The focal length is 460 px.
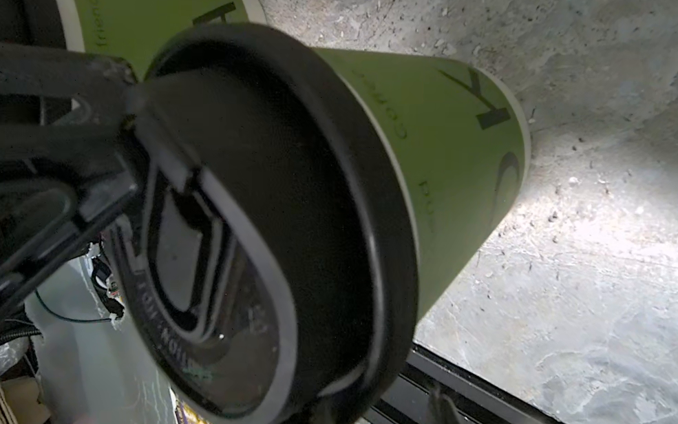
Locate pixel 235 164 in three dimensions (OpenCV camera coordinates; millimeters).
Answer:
(-16, -7, 76)

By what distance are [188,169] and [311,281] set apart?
0.026 m

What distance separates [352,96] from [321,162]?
0.013 metres

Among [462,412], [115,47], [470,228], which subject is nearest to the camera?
[470,228]

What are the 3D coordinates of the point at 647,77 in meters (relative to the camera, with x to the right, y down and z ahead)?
(0.095, -0.039, 0.133)

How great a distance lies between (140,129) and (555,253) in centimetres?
14.7

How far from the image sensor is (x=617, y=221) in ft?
0.497

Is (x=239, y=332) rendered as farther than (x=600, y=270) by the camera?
No

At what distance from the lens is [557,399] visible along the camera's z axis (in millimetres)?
187

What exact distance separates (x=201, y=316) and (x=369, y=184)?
44 mm

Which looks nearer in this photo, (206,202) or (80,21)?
(206,202)

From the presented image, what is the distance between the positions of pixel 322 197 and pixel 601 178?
116 millimetres

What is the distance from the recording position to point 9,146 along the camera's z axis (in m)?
0.085

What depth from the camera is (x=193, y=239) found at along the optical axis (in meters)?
0.089

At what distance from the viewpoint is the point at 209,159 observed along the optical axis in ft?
0.246

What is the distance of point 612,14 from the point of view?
0.439 feet

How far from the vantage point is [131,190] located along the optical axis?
10.0 centimetres

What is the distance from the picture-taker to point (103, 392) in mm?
585

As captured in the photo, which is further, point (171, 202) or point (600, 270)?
point (600, 270)

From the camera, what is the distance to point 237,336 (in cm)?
9.2

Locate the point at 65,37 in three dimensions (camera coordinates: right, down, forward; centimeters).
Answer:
(-9.3, -5.7, 16.2)

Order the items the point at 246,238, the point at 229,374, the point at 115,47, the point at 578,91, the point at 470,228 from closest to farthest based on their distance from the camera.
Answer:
1. the point at 246,238
2. the point at 229,374
3. the point at 470,228
4. the point at 578,91
5. the point at 115,47

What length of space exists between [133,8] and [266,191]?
0.146m
